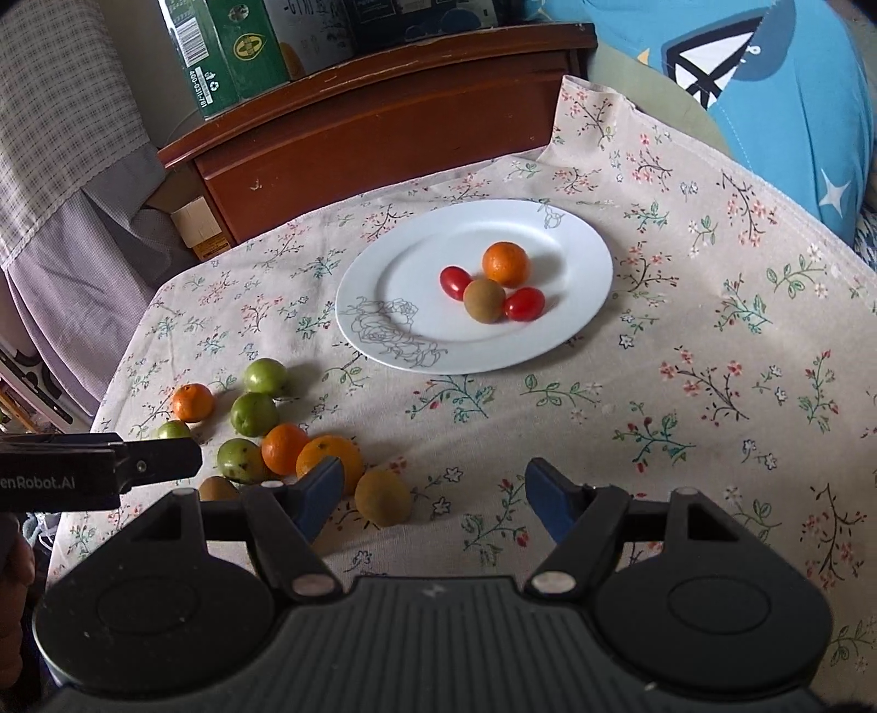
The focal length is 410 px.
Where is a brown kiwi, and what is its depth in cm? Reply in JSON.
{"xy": [484, 300], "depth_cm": 25.2}
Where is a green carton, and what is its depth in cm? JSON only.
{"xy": [230, 49], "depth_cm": 27.6}
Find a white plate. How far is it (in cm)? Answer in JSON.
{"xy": [576, 241], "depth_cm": 28.9}
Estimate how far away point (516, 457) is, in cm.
20.0
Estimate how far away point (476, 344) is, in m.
0.25
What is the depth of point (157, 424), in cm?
28.7
